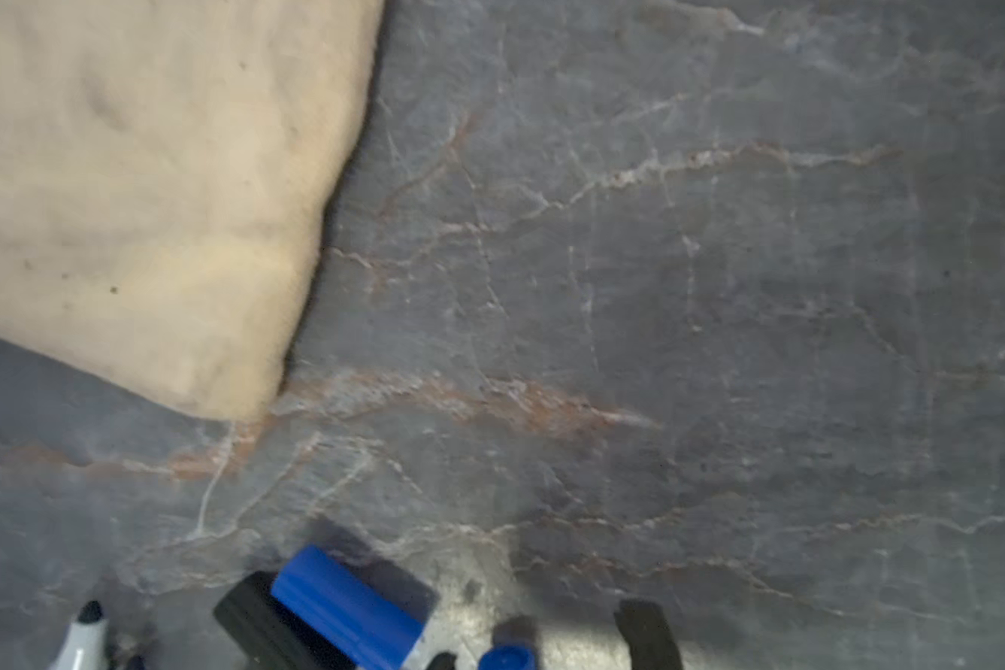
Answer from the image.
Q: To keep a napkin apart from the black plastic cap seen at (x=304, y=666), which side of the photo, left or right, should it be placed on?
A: Right
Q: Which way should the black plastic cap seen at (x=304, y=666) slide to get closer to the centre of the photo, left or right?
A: Right
